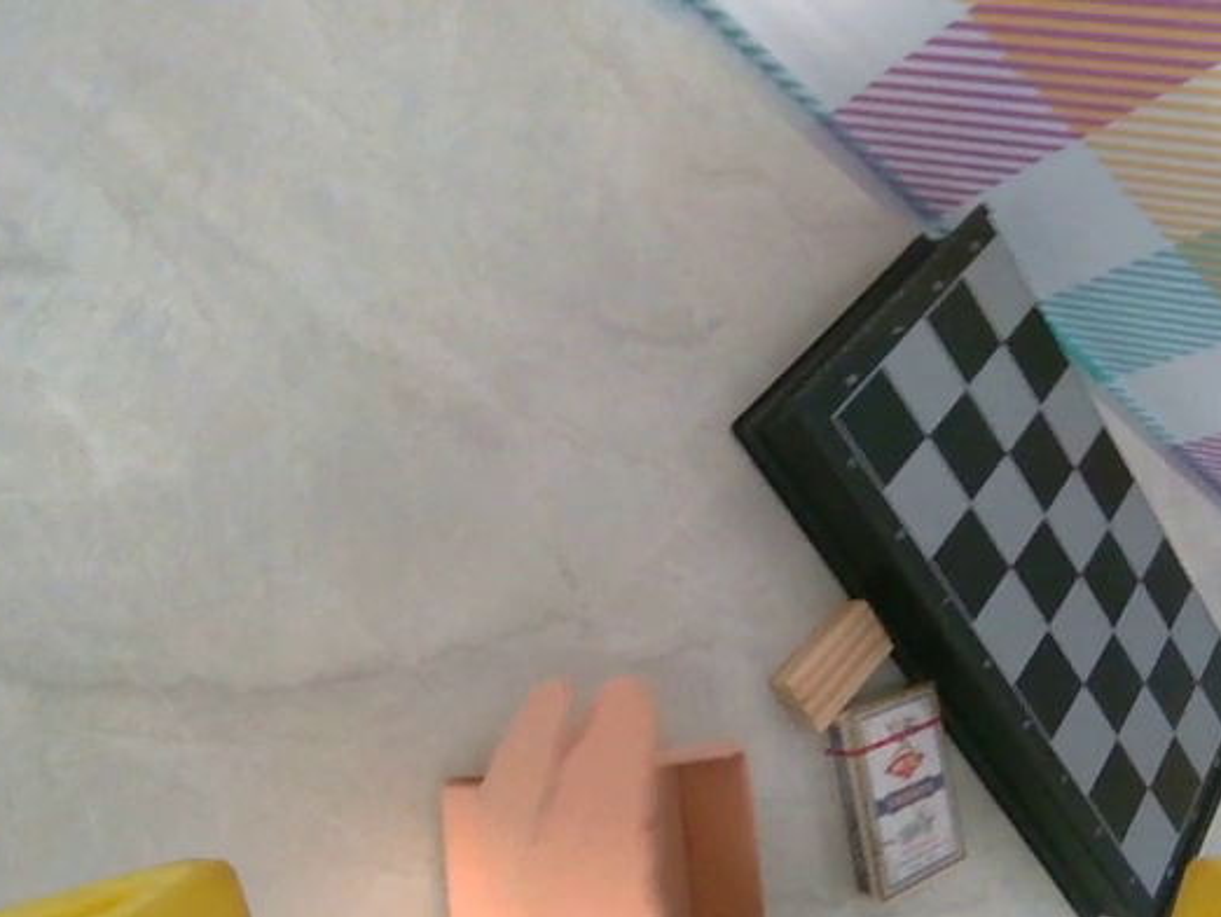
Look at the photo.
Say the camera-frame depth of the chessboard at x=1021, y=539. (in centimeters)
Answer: The depth is 44.9 centimeters.
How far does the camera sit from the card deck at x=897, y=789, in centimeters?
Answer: 41.7 centimeters.
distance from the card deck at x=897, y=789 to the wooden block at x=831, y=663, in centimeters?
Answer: About 6.7 centimeters.
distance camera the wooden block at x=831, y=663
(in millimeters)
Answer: The depth is 407 millimeters.
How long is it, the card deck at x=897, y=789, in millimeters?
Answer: Around 89 millimeters long.
